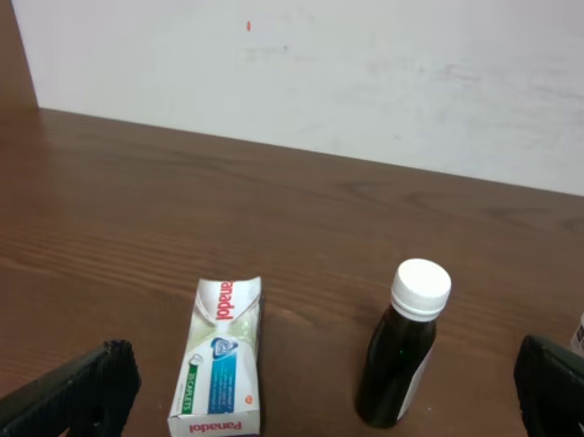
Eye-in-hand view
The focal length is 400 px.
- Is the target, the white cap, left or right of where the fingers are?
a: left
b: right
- b
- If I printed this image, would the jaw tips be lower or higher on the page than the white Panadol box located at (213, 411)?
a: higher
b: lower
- a
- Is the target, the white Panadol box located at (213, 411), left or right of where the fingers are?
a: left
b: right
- a
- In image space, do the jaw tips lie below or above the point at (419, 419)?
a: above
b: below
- a
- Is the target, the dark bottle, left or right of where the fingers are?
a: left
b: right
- b
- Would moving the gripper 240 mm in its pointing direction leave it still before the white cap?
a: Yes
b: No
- b
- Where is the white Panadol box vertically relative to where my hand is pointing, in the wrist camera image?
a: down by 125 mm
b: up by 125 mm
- a
